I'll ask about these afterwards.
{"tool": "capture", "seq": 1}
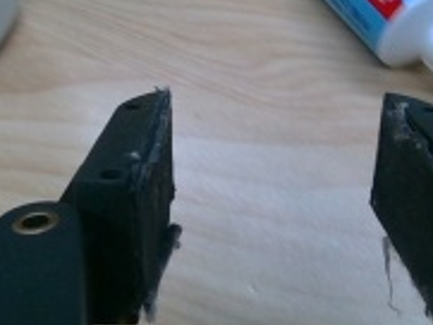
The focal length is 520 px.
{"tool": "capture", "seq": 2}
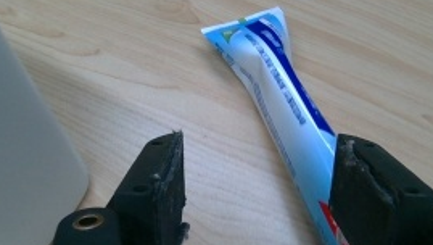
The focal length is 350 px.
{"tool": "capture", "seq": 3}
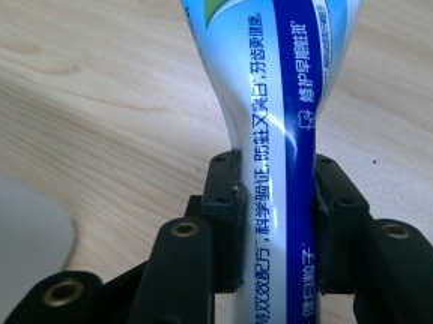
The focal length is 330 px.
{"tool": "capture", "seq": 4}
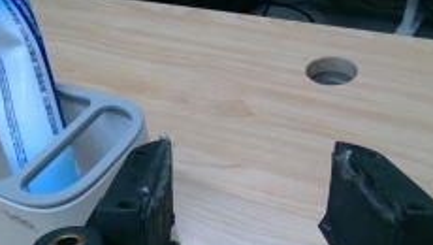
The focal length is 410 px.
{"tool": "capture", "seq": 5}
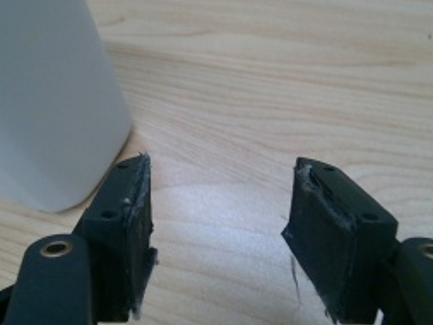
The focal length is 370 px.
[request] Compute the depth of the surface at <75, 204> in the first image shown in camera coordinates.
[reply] 7.5 cm
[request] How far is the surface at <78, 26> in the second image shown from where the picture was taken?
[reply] 26.7 cm
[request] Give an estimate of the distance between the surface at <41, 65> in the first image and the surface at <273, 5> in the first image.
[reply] 9.5 cm
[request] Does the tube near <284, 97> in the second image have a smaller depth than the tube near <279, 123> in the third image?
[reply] no
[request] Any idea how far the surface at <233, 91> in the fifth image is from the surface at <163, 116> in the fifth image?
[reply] 4.0 cm
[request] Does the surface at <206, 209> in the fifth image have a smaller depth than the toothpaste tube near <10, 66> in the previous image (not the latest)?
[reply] yes
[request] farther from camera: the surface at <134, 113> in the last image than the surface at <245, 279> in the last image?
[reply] yes
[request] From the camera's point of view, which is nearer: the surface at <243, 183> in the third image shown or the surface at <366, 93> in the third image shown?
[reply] the surface at <243, 183> in the third image shown
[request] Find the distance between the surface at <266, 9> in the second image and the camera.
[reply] 28.2 cm
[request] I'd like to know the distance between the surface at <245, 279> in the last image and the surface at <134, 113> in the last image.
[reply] 10.7 cm
